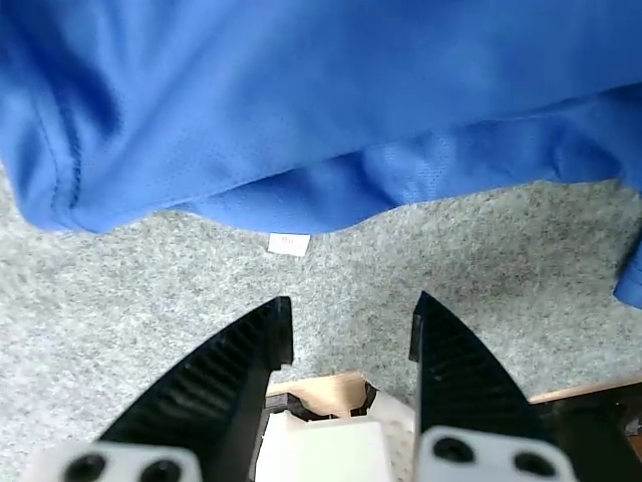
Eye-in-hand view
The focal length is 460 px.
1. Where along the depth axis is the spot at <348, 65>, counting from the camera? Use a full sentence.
The spot at <348, 65> lies at roughly 5in from the camera.
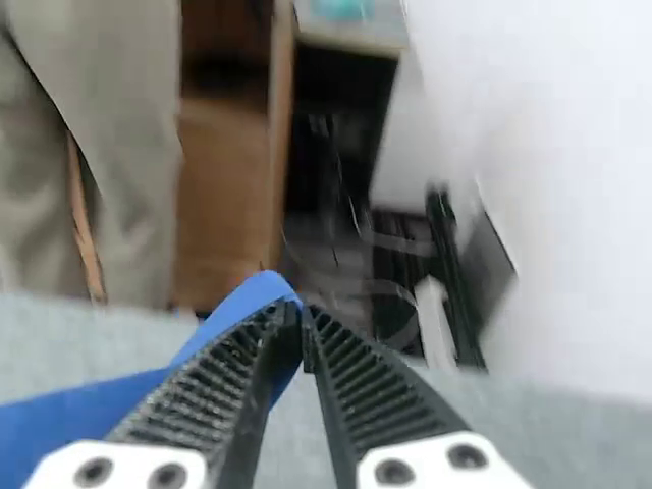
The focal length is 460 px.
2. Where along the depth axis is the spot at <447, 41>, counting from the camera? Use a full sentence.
The spot at <447, 41> lies at roughly 50in from the camera.
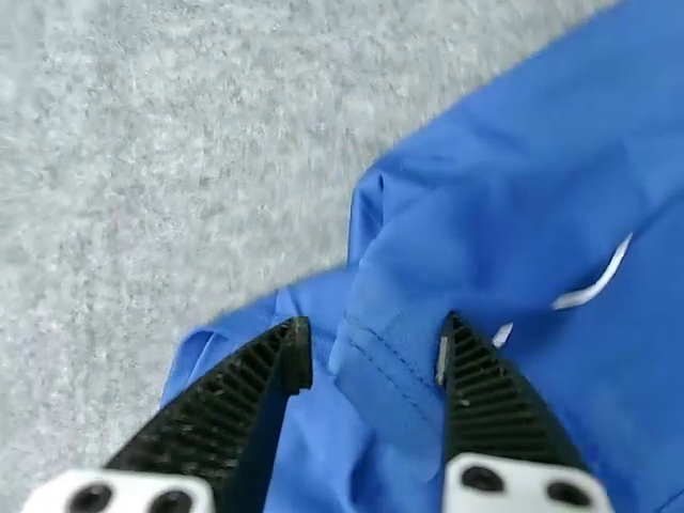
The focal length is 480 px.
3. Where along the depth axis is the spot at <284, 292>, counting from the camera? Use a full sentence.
The spot at <284, 292> lies at roughly 7in from the camera.
